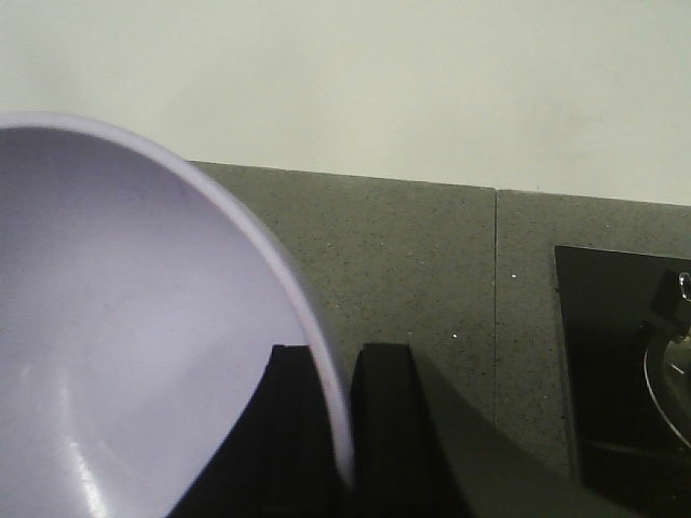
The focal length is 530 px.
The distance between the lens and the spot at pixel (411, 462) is 7.9 cm.
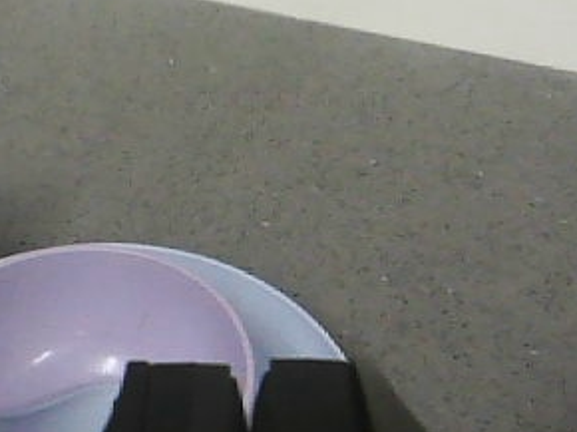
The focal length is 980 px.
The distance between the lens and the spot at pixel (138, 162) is 55.0 cm.
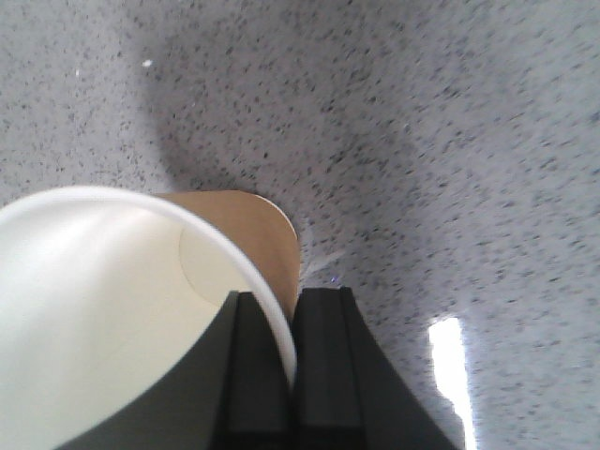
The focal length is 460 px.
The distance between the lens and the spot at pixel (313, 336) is 9.8 cm.
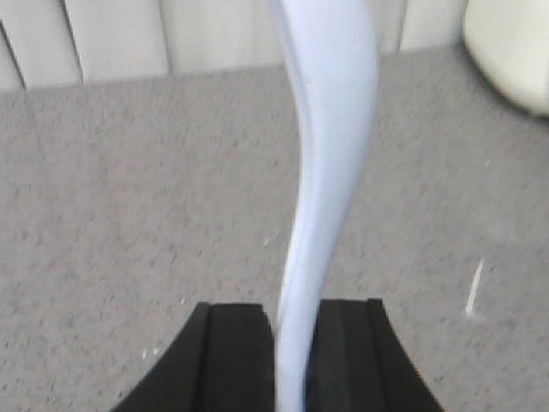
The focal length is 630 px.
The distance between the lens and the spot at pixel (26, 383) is 44.1 cm.
